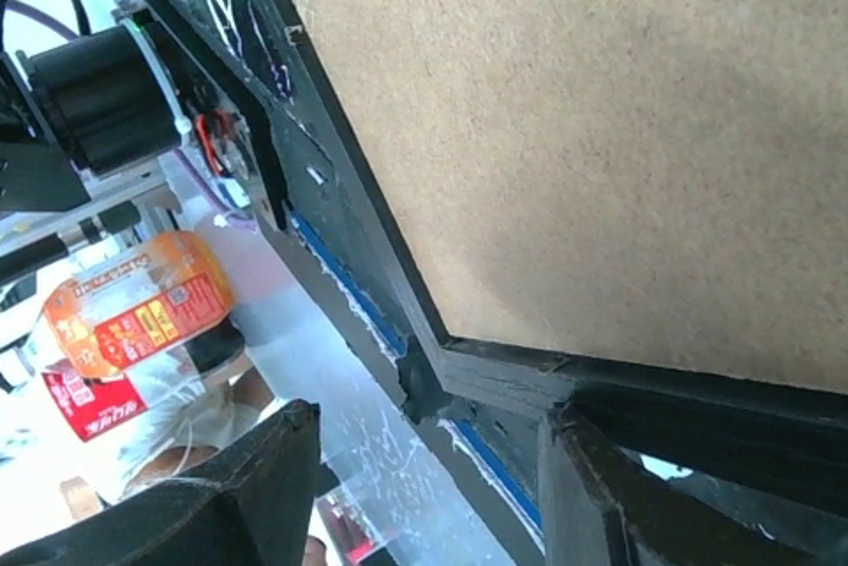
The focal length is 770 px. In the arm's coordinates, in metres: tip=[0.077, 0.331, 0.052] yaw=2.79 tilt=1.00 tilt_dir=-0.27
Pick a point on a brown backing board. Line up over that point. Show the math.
Brown backing board: pixel (787, 140)
Where the gripper would land: (522, 359)
Offset right in the image ≈ 0.032 m
Offset up in the image ≈ 0.079 m
Image right, in the arm's axes = (cos(yaw), sin(yaw)) = (cos(2.79), sin(2.79)) = (-0.939, 0.344)
Image up, in the arm's axes = (-sin(yaw), cos(yaw)) = (-0.344, -0.939)
Move = offset right × image right + offset up × image up = 0.032 × (-0.939, 0.344) + 0.079 × (-0.344, -0.939) = (-0.057, -0.063) m
Target = tip + move = (0.077, 0.331) + (-0.057, -0.063) = (0.020, 0.268) m
Distance to move = √((-0.057)² + (-0.063)²) = 0.085 m
Lined up to begin with (within 0.02 m)? 0.085 ≥ 0.02, so no
